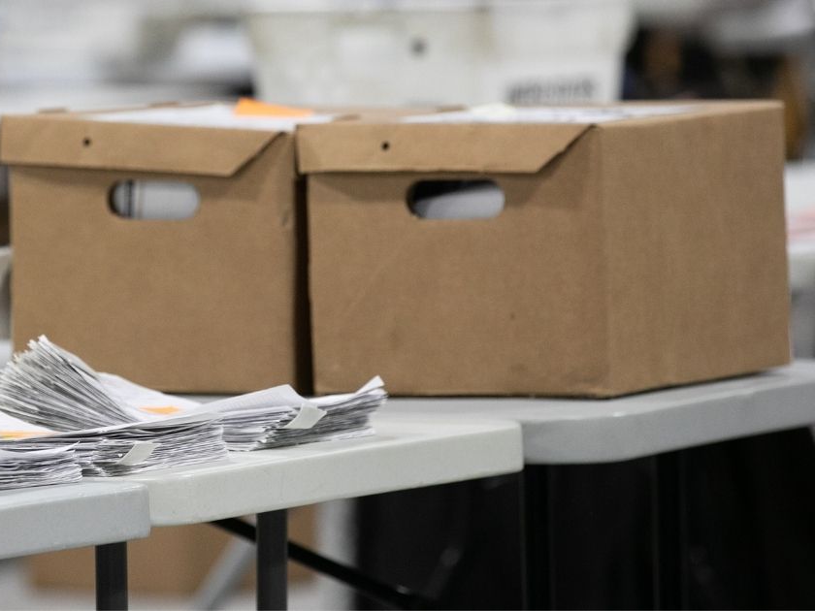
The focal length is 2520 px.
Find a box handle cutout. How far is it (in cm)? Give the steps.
Location: (455, 199)
Opposite edges: (407, 199), (503, 199)
Span in pixels = 503 - 407 = 96 px
Physical span ~ 9.6 cm
Distance = focal length * physical span / span in pixels = 2520 * 9.6 / 96 = 252.0 cm
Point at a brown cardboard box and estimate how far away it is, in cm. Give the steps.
Location: (553, 255)
Opposite edges: (312, 266), (784, 241)
Span in pixels = sqrt((784 - 312)**2 + (266 - 241)**2) = 473 px
Physical span ~ 46.3 cm
Distance = focal length * physical span / span in pixels = 2520 * 46.3 / 473 = 246.7 cm
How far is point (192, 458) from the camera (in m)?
2.093
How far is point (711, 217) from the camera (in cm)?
253.0
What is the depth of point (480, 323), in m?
2.470
